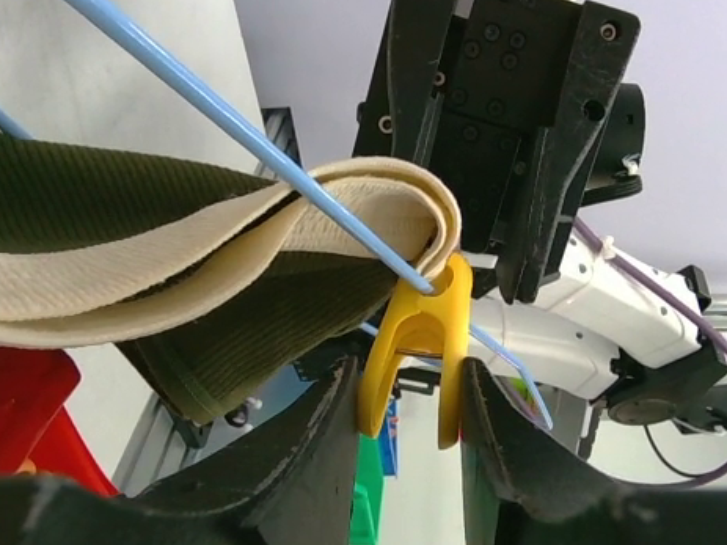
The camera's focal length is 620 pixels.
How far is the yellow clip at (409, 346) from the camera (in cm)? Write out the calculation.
True size ≈ 2.2 cm
Opposite edges: (374, 343), (464, 352)
Size in the image = √((464 - 374)² + (352 - 343)²) = 90 px
Distance from the camera = focal length · true size / size in the image = 620 · 2.2 / 90 = 15.2 cm
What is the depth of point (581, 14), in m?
0.21
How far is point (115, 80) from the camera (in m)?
0.36
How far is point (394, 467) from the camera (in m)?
0.97
